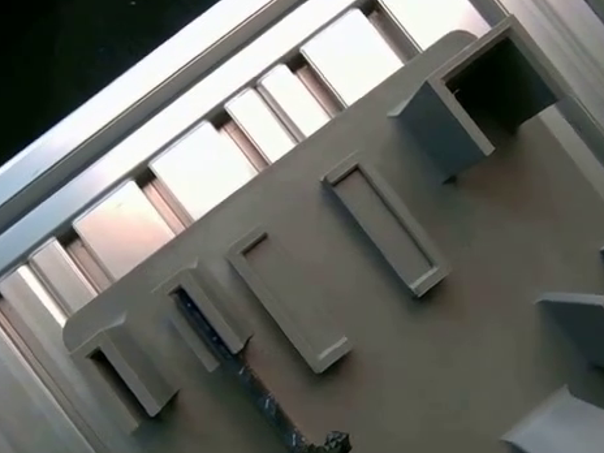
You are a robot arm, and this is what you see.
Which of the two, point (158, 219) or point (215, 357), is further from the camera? point (158, 219)
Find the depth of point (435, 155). 0.204 m
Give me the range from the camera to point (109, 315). 0.198 m
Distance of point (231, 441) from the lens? 0.196 m
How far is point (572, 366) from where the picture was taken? 0.206 m
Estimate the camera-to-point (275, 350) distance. 0.200 m
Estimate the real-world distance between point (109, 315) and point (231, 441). 0.069 m
